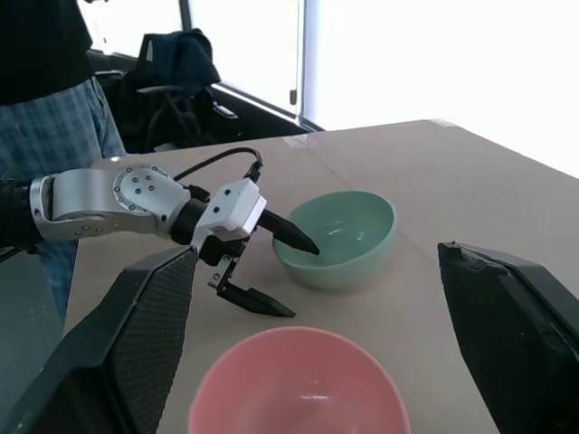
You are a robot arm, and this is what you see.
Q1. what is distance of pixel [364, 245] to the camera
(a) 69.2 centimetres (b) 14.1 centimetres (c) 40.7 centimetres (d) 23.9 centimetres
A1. c

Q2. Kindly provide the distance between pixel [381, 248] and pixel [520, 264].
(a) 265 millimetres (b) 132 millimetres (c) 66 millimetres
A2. a

